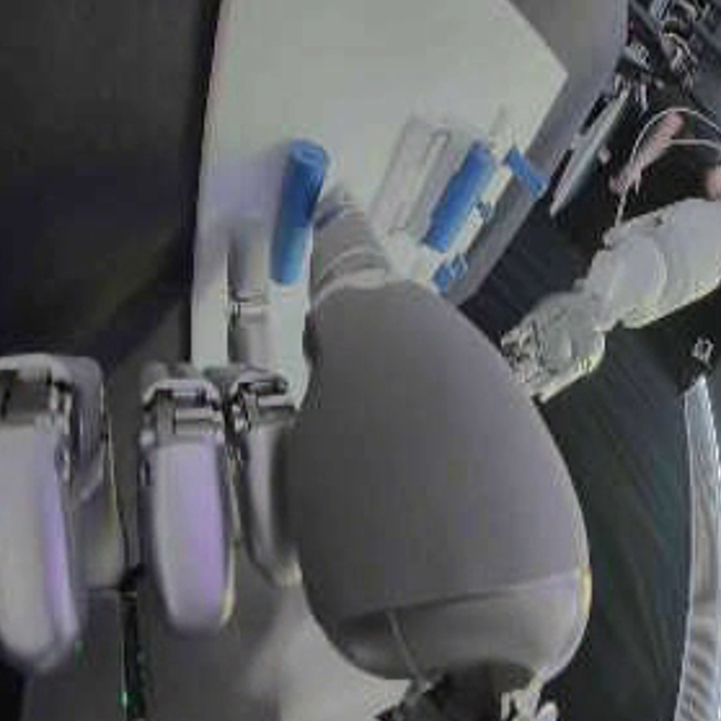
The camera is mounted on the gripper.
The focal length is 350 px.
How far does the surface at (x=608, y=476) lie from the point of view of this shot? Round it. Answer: ~131 cm
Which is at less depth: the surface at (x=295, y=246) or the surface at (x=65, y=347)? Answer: The surface at (x=65, y=347)
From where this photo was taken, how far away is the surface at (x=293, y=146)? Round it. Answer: ~12 cm
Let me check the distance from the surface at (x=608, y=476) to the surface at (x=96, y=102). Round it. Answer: ~177 cm
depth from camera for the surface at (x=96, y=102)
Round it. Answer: ~6 cm
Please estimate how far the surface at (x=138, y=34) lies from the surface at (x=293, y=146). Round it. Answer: ~7 cm
